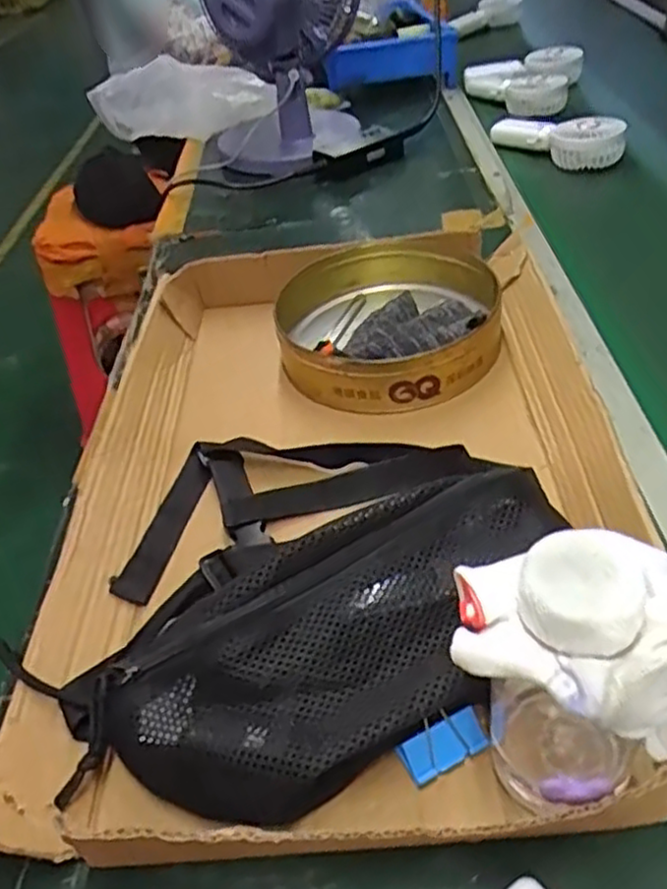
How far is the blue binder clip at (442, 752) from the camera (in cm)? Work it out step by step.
Endpoints: (405, 768), (481, 723)
Physical size ≈ 4.3 cm
Size in pixels = √((481 - 405)² + (768 - 723)²) = 88 px
Focal length ≈ 710 px
Distance = focal length × physical size / size in pixels = 710 × 4.3 / 88 = 34.7 cm
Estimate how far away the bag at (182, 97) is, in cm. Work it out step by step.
Endpoints: (87, 97), (276, 97)
Physical size ≈ 29.1 cm
Size in pixels = 276 - 87 = 189 px
Distance = focal length × physical size / size in pixels = 710 × 29.1 / 189 = 109.3 cm
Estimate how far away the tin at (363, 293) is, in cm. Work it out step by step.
Endpoints: (274, 325), (501, 325)
Physical size ≈ 19.6 cm
Size in pixels = 501 - 274 = 227 px
Distance = focal length × physical size / size in pixels = 710 × 19.6 / 227 = 61.3 cm
